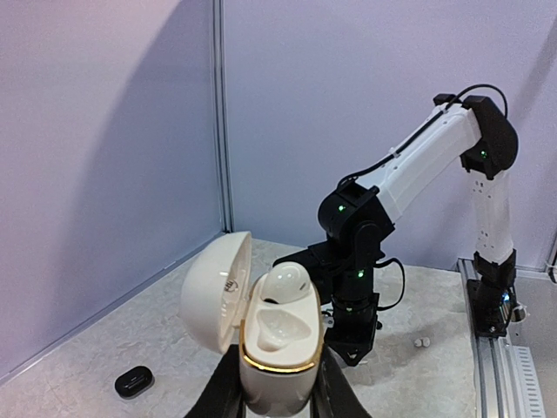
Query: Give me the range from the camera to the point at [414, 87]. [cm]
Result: around 63.3 cm
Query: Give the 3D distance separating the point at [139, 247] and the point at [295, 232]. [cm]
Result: around 46.2 cm
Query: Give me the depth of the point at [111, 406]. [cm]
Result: around 32.9 cm
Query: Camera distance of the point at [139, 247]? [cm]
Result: around 66.8 cm
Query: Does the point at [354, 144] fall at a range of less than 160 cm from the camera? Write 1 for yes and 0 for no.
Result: 1
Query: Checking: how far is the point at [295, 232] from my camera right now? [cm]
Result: around 91.0 cm
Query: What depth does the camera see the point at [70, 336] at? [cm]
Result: around 45.7 cm
